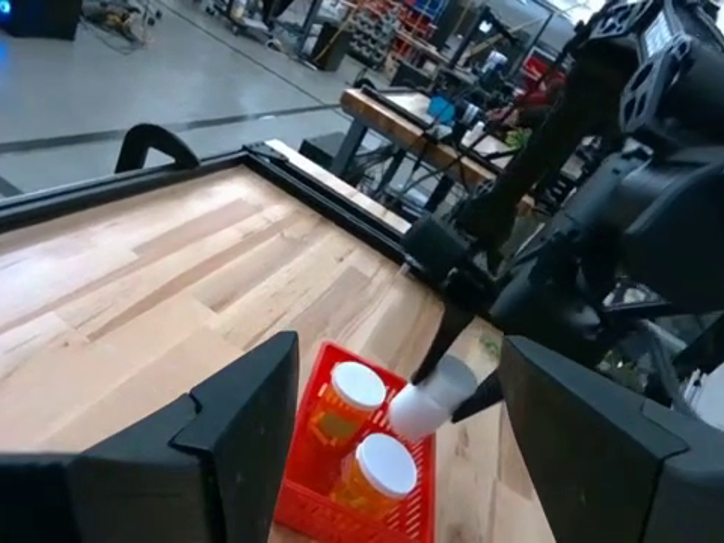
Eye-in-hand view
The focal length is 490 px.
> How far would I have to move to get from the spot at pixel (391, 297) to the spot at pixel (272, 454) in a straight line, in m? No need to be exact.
About 0.59 meters apart.
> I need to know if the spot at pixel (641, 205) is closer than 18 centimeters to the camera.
No.
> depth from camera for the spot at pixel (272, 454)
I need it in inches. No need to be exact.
The spot at pixel (272, 454) sits about 3 inches away.
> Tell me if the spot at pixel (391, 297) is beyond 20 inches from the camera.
Yes.
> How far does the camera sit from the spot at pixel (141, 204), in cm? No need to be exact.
I'd say 57 centimeters.
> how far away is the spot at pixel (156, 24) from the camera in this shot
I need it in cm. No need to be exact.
It's about 452 centimeters away.
